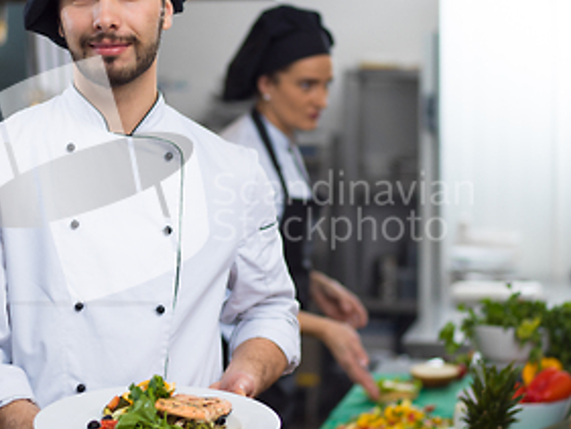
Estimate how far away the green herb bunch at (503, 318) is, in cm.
243.8
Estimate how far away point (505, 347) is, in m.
2.393
